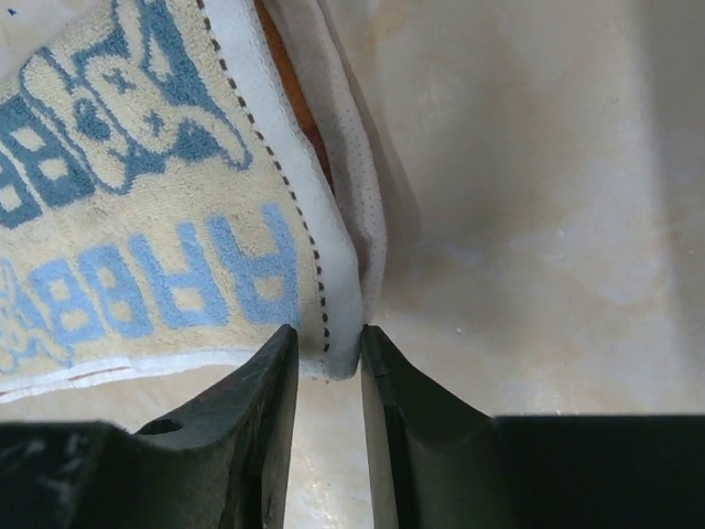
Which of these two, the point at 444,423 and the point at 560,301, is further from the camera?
the point at 560,301

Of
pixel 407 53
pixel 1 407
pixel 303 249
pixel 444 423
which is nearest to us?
pixel 444 423

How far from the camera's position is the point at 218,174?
0.152 metres

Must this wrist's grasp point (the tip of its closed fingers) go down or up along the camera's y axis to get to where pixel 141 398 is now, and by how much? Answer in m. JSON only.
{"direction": "down", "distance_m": 0.047}

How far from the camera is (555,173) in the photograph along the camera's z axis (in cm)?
12.2

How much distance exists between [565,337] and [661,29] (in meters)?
0.081

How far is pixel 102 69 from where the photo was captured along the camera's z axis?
0.149 meters

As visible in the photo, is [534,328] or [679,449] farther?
[534,328]

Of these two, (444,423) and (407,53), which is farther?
(407,53)

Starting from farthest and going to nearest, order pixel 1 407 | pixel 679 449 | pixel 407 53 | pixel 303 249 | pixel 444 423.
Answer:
pixel 1 407 > pixel 303 249 > pixel 407 53 > pixel 444 423 > pixel 679 449

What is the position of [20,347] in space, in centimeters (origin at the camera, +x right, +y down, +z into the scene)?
(-17.7, 4.4, 24.8)

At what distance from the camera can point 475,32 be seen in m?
0.116

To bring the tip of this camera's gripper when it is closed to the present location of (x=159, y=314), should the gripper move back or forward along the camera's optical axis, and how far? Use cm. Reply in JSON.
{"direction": "forward", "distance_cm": 4.5}

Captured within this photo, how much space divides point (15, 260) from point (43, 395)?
106mm

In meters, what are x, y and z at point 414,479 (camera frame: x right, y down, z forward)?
(0.008, 0.027, 0.059)

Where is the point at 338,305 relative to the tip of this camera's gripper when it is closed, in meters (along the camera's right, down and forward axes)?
(0.002, -0.009, -0.002)

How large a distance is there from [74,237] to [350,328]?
0.127 m

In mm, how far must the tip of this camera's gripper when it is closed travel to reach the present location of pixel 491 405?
59

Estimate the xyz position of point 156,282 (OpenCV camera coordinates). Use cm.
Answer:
(-7.8, 0.7, 18.7)

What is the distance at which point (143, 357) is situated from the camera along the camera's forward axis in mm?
209

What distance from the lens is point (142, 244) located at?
18.0 centimetres

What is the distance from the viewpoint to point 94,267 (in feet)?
0.647

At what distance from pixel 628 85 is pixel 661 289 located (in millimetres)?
52

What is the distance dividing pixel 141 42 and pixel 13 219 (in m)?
0.119

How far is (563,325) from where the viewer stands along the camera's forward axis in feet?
0.452

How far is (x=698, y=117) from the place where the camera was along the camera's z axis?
106 mm

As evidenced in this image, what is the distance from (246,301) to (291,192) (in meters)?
0.050
